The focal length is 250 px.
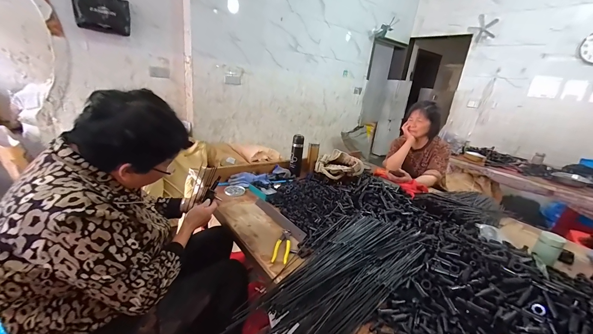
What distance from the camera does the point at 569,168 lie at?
195.8 centimetres

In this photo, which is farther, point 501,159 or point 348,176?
point 501,159

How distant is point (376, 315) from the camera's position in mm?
595

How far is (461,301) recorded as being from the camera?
2.014 feet

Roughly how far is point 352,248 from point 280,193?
0.43m

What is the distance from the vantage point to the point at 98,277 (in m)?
0.53

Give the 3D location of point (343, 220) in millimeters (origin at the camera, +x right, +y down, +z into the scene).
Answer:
(175, 197, 932)

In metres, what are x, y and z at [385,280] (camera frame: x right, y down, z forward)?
(0.239, 0.305, 0.679)

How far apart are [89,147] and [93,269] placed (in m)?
0.26

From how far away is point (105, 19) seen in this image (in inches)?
74.35

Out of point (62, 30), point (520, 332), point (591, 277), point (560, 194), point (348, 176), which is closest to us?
point (520, 332)

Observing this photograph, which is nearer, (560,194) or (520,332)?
(520,332)

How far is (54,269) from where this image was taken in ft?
1.65

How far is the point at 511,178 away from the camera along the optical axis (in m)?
1.91

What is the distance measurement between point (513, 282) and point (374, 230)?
38.0cm

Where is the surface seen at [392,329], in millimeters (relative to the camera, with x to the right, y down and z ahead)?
(219, 370, 572)

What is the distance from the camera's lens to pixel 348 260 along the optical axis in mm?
727

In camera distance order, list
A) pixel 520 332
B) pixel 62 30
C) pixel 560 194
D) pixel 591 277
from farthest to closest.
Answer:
pixel 62 30
pixel 560 194
pixel 591 277
pixel 520 332

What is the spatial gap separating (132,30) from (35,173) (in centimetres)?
211.2

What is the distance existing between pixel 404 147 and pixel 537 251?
0.83 m

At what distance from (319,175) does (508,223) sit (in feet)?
2.87

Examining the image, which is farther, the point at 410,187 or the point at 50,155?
the point at 410,187

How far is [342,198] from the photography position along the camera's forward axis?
1109mm
